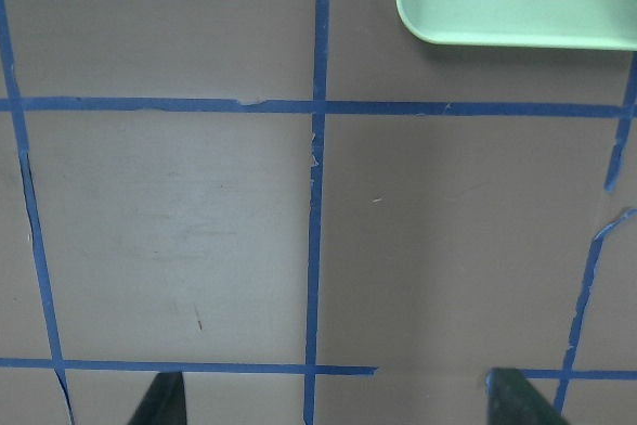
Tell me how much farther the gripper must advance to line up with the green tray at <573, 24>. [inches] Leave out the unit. 10.0
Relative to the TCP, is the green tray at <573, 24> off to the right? Yep.
